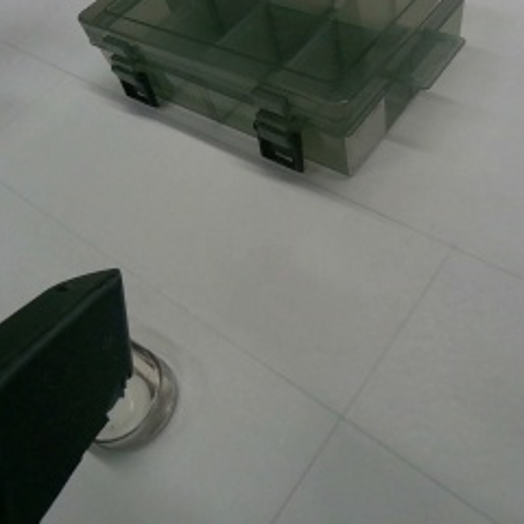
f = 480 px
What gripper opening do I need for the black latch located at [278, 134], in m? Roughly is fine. 0.03
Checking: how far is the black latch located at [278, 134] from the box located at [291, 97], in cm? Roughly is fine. 2
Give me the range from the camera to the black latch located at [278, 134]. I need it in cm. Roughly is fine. 24
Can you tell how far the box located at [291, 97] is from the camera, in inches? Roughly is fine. 9
